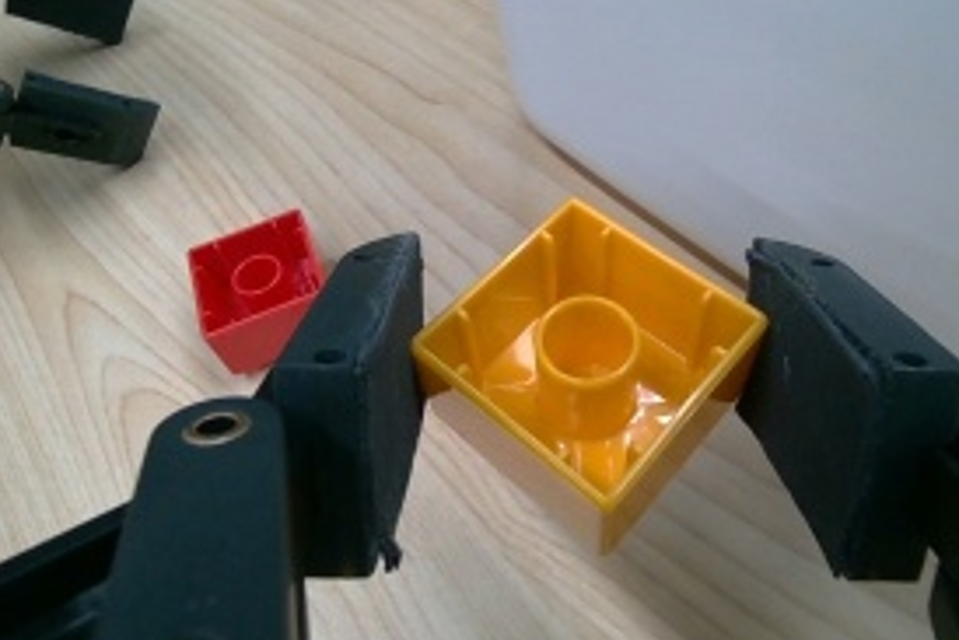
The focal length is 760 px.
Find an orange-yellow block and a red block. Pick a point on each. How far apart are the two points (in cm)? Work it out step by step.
Orange-yellow block: pixel (600, 428), depth ≈ 9.7 cm
Red block: pixel (253, 271), depth ≈ 20.0 cm
Difference in the image plane ≈ 8.3 cm
Depth difference = 20.0 - 9.7 = 10.3 cm
Distance = √(difference in the image plane² + depth difference²) = √(8.3² + 10.3²) = 13.2 cm
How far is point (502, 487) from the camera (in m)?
0.175
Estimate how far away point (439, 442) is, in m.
0.183
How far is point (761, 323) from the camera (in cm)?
9.6
